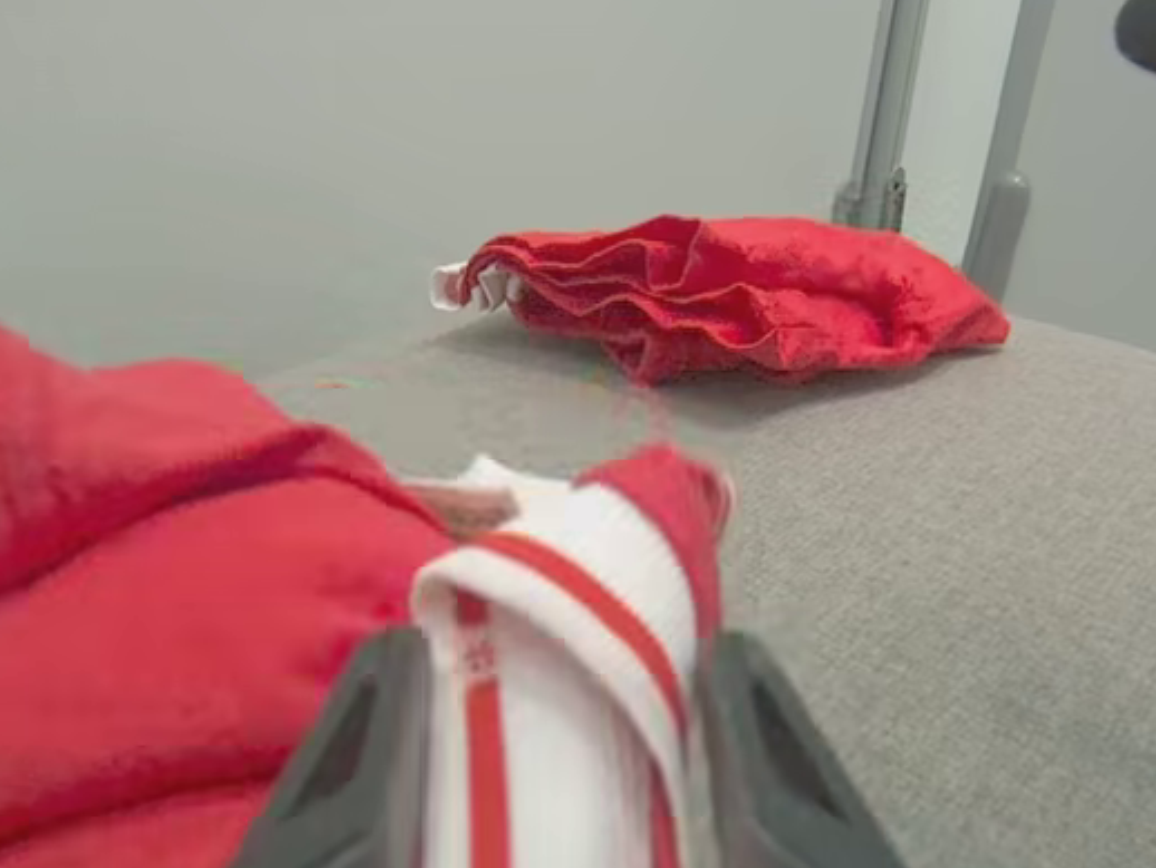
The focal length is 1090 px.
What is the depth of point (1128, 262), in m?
1.011
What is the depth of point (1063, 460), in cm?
36.0
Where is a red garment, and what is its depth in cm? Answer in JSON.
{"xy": [804, 300], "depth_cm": 37.7}
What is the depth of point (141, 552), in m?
0.133
